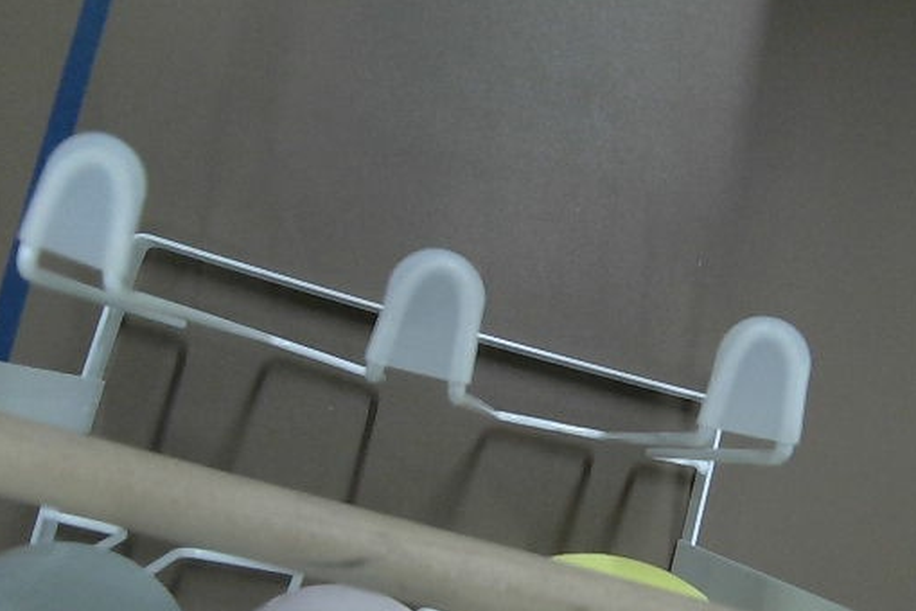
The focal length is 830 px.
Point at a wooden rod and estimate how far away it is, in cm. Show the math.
Location: (175, 500)
Edge pixels: (421, 605), (440, 530)
Size in pixels = √((440 − 421)² + (605 − 530)²) = 77 px
True size ≈ 1.3 cm
Distance = focal length × true size ÷ size in pixels = 830 × 1.3 ÷ 77 = 14.0 cm
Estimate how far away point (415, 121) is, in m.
0.32
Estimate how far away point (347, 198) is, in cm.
31.8
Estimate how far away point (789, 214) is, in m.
0.34
